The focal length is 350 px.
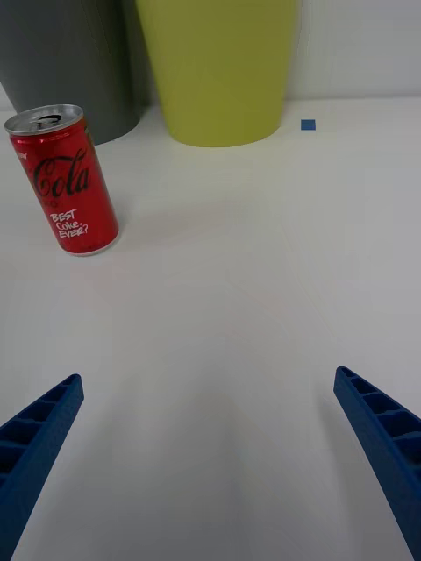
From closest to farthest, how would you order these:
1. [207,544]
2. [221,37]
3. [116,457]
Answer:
[207,544]
[116,457]
[221,37]

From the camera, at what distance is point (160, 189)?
357 millimetres

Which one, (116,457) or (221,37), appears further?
(221,37)

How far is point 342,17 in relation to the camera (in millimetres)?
450

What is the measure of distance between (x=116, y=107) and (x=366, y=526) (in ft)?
1.62

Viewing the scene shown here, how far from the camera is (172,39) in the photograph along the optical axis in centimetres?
34.7

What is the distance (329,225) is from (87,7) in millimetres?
346

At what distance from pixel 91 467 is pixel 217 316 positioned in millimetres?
110

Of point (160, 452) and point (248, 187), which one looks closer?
point (160, 452)

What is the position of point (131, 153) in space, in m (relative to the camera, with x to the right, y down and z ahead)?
(-0.095, -0.162, 0.430)

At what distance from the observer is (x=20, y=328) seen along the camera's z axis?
23.1cm

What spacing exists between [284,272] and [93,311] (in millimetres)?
139

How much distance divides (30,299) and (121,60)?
1.137ft

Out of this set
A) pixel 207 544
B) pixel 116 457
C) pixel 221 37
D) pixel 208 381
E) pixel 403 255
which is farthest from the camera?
pixel 221 37

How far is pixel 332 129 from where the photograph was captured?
0.44 m

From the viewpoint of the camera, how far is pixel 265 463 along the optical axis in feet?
0.52

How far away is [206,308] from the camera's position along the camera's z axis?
23.2 cm

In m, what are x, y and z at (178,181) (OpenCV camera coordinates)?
(-0.030, -0.109, 0.367)

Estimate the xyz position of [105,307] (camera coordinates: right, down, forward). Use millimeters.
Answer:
(-70, 17, 240)

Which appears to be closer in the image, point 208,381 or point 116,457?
point 116,457

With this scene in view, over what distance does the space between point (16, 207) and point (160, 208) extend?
0.15m

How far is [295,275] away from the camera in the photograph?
249 millimetres

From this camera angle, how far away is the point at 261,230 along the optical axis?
0.955ft
